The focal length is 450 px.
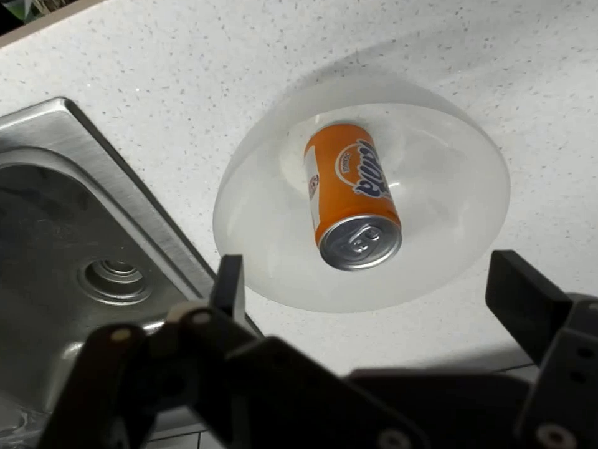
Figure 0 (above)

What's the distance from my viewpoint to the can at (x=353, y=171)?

Looking through the camera, the can at (x=353, y=171) is about 12.1 inches away.

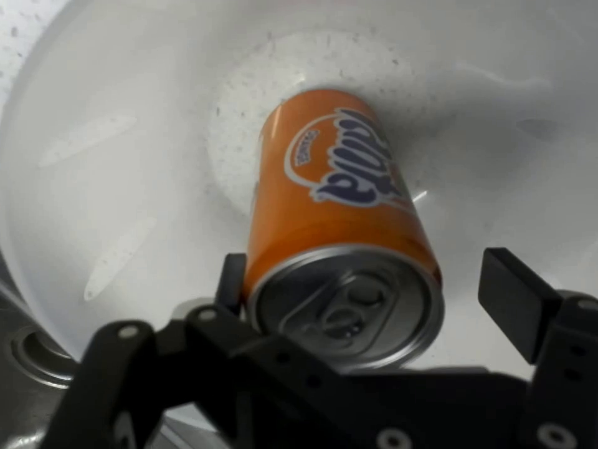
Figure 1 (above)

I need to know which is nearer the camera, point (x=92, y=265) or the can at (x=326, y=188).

From the camera's viewpoint, the closer of point (x=92, y=265) and the can at (x=326, y=188) is the can at (x=326, y=188).

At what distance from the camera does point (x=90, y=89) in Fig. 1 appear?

Looking through the camera, point (x=90, y=89) in Fig. 1 is about 5.3 inches away.

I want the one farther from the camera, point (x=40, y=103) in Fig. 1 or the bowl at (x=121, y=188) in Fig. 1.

Of point (x=40, y=103) in Fig. 1 and the bowl at (x=121, y=188) in Fig. 1, the one sitting further away is the bowl at (x=121, y=188) in Fig. 1.

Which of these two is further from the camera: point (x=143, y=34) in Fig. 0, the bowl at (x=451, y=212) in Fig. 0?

Between point (x=143, y=34) in Fig. 0 and the bowl at (x=451, y=212) in Fig. 0, the more distant from the lens is the bowl at (x=451, y=212) in Fig. 0.

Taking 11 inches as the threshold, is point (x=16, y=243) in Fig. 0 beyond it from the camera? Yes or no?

Yes

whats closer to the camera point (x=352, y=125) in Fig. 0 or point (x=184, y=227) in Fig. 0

For point (x=352, y=125) in Fig. 0 versus point (x=184, y=227) in Fig. 0, closer to the camera is point (x=352, y=125) in Fig. 0.

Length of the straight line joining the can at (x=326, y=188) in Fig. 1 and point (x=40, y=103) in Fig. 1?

Point (x=40, y=103) in Fig. 1 lies at a distance from the can at (x=326, y=188) in Fig. 1 of about 3.1 inches.

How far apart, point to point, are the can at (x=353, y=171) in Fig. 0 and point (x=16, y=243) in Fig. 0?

The segment joining the can at (x=353, y=171) in Fig. 0 and point (x=16, y=243) in Fig. 0 has a length of 20.2 inches.

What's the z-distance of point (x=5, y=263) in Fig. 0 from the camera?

The distance from the camera to point (x=5, y=263) in Fig. 0 is 24.5 inches.

